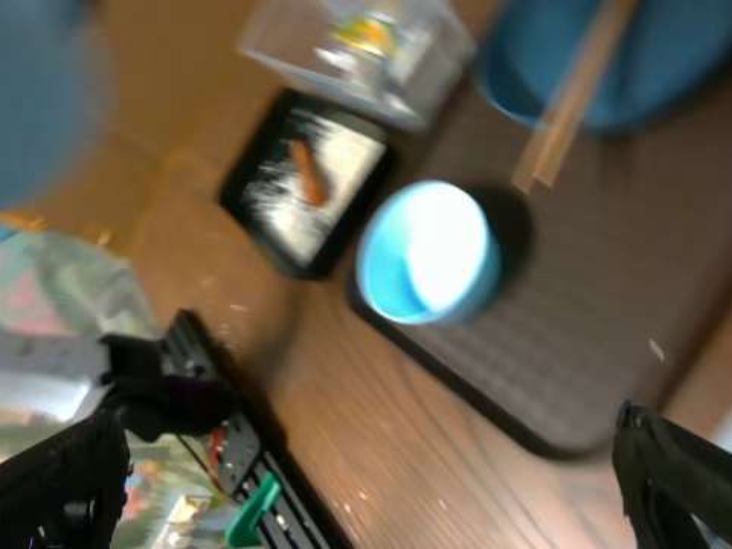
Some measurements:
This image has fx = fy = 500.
1. Compared with the surface at (154, 360), is the surface at (581, 44) closer to the camera? Answer yes or no.
Yes
2. What's the depth of the surface at (191, 340) in this frame? Roughly is fine.
The distance between the lens and the surface at (191, 340) is 66 centimeters.
3. What distance is the surface at (317, 375) from the camera at? Roughly is fine.
From the viewpoint of this photo, the surface at (317, 375) is 51 centimeters away.
4. As seen in the photo, which lies farther from the camera: the surface at (728, 240) or the surface at (188, 177)?
Of the surface at (728, 240) and the surface at (188, 177), the more distant from the viewpoint is the surface at (188, 177).
5. Judge whether the surface at (287, 203) lies more than 30 centimeters away from the camera. Answer yes or no.
Yes
6. Could you work out the distance between the surface at (728, 240) and the surface at (287, 203)? Roughly is fine.
Taking depth into account, the surface at (728, 240) and the surface at (287, 203) are 47 centimeters apart.
